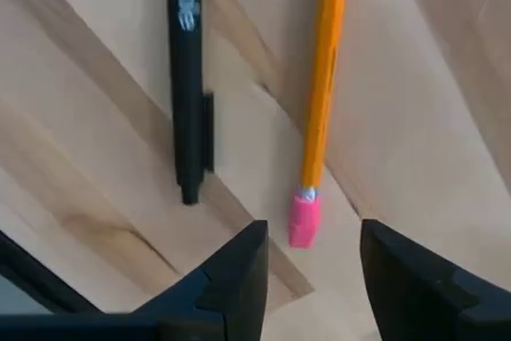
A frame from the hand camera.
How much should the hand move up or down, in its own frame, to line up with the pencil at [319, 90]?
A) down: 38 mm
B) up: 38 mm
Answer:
B) up: 38 mm
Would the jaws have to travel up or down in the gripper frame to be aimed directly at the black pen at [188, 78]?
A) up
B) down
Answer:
A) up
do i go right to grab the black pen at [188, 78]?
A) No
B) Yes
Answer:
A) No
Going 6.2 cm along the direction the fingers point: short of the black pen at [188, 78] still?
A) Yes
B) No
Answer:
B) No
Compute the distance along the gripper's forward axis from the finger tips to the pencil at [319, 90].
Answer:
26 mm
